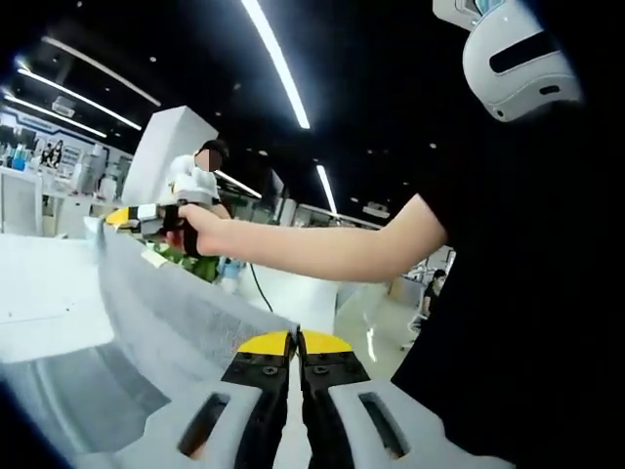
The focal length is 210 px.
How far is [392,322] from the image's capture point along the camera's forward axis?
3.497 metres

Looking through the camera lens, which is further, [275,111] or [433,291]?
[275,111]

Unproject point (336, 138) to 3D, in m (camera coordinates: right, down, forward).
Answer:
(0.559, -1.598, 3.050)

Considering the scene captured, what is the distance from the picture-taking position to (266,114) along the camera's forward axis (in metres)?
2.825

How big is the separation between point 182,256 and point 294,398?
0.588 metres

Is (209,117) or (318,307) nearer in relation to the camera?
(318,307)

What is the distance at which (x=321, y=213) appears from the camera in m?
5.610

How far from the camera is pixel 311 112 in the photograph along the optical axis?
257.1cm

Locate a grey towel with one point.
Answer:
[166, 308]

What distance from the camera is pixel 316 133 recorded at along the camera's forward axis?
305.1 cm

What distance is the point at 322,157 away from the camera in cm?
377.1

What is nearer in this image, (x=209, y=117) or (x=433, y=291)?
(x=433, y=291)

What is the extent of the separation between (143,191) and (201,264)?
115.28 inches

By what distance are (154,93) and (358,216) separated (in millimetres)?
5494

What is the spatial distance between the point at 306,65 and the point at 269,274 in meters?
2.196

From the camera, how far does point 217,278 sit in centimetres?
71.1

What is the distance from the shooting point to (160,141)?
2.535 m

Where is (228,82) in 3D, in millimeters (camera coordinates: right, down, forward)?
(-1023, -2142, 2145)
